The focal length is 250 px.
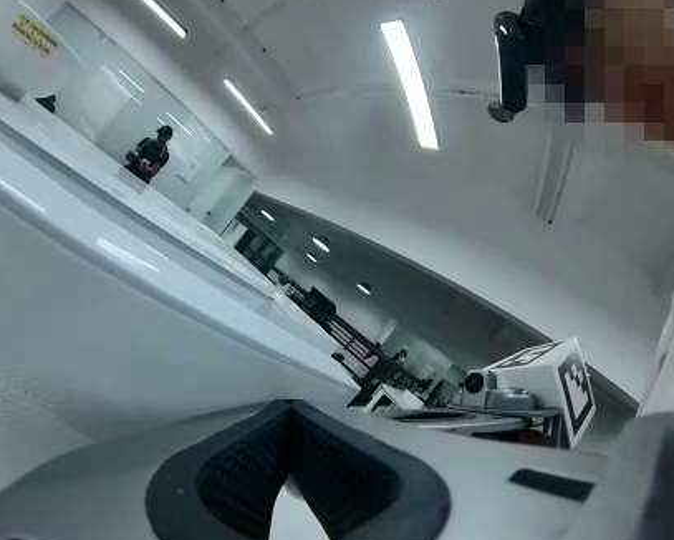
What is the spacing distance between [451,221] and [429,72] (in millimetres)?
1819

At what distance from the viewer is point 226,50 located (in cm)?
336.2

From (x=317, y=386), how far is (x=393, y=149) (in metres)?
4.245

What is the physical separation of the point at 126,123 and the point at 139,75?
0.915 meters

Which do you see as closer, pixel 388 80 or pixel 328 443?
pixel 328 443

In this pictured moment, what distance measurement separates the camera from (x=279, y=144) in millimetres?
5199

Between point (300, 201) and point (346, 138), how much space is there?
56.03 inches

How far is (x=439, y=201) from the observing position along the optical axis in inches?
135.13

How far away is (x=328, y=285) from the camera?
588.7cm

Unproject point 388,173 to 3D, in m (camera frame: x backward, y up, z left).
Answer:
(-3.955, 1.553, -0.854)

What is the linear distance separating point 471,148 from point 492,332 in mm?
3792

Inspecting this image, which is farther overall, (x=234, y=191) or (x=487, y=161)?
(x=234, y=191)

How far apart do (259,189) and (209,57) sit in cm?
292.4

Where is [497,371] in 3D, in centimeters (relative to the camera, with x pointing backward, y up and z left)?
(-19.1, -8.3, -13.8)

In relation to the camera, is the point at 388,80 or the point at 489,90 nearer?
the point at 489,90

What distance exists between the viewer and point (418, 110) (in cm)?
196.3

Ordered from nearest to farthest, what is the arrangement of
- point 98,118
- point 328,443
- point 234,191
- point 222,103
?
point 328,443
point 98,118
point 222,103
point 234,191

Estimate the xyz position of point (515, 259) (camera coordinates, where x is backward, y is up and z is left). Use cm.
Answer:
(-279.1, 13.8, -214.9)

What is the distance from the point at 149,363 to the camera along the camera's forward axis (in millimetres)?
70

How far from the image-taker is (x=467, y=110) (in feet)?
8.073

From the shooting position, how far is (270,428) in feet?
0.287

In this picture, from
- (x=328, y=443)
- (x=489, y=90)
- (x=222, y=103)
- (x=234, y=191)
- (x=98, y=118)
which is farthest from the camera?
(x=234, y=191)

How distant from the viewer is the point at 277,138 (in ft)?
16.726
